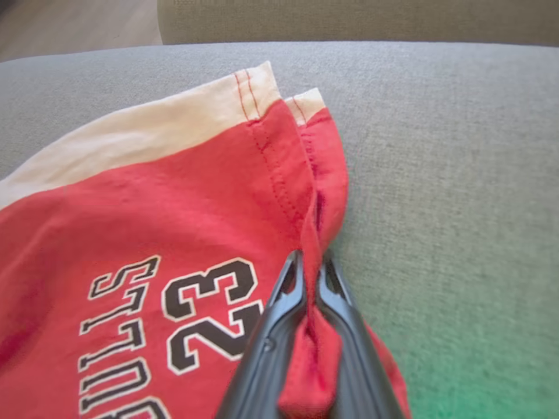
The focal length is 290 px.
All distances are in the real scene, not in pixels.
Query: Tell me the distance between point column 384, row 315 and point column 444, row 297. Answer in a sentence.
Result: Point column 384, row 315 and point column 444, row 297 sit about 1.0 inches from each other.
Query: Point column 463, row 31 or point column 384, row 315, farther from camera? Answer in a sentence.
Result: Between point column 463, row 31 and point column 384, row 315, the more distant from the lens is point column 463, row 31.
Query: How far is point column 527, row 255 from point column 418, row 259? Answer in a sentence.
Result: The actual distance between point column 527, row 255 and point column 418, row 259 is close to 1.6 inches.
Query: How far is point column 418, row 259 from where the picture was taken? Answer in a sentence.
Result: In camera coordinates, point column 418, row 259 has a depth of 4.7 inches.
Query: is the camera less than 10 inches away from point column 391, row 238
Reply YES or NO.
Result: YES
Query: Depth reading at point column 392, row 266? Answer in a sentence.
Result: The distance from the camera to point column 392, row 266 is 4.7 inches.
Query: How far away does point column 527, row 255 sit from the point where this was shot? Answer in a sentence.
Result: From the lens, point column 527, row 255 is about 4.1 inches away.
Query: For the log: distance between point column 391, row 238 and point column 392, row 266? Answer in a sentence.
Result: Taking depth into account, point column 391, row 238 and point column 392, row 266 are 0.5 inches apart.
